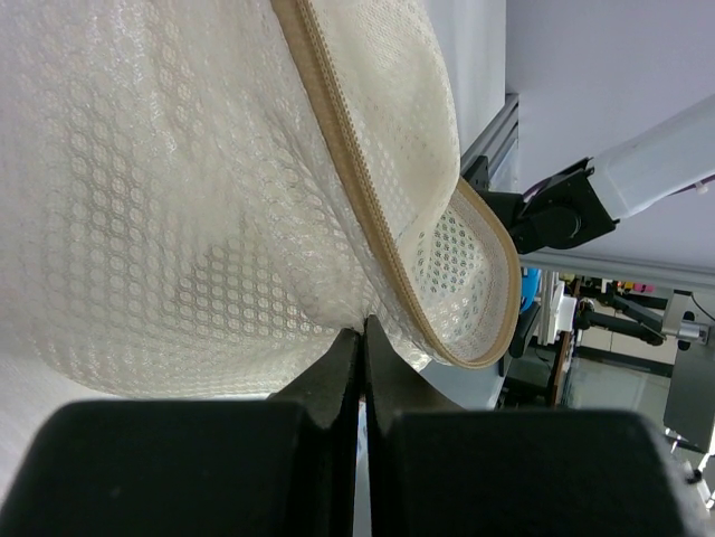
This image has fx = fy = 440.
Please report the distance between the lens and the bag at pixel (191, 190). Give it in cm.
14.9 centimetres
From this vantage point, how far off is the point at (352, 314) (cm)?
14.4 centimetres
What distance separates the bag at pixel (191, 190) from the point at (639, 103) (cm)?
66.9 centimetres
Could you tell me how far apart the point at (617, 232) and the point at (118, 262) really are (cm)?
78.9 centimetres
If I'm looking through this camera, how far away is the point at (617, 232) (cm)?
73.9 centimetres
